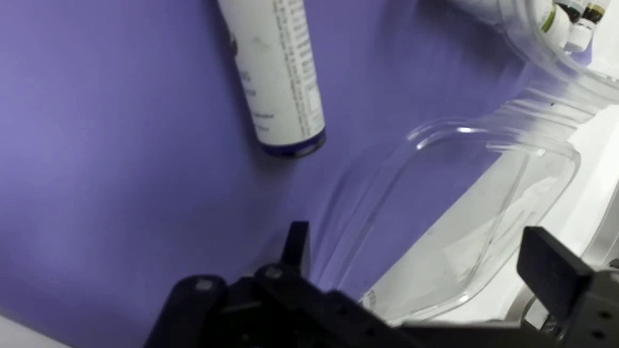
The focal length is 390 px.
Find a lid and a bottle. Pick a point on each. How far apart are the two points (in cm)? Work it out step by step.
Lid: at (475, 176), depth ≈ 25.6 cm
Bottle: at (271, 49), depth ≈ 11.3 cm
Difference across the image ≈ 11.1 cm
Depth difference = 25.6 − 11.3 = 14.3 cm
Straight-line distance = √(difference across the image² + depth difference²) = √(11.1² + 14.3²) = 18.1 cm
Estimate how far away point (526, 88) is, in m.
0.252
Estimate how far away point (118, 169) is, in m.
0.123
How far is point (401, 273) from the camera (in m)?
0.248
